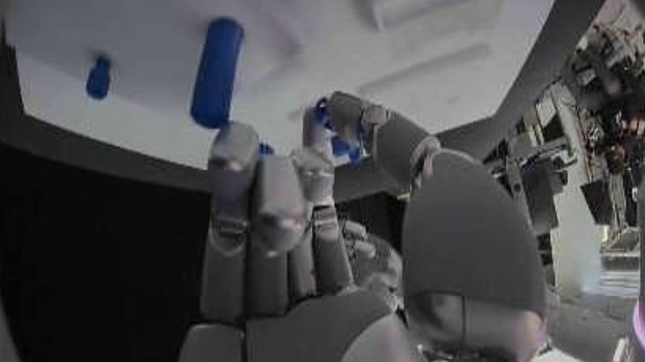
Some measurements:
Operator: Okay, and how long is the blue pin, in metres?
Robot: 0.040
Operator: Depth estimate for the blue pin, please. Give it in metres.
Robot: 0.069
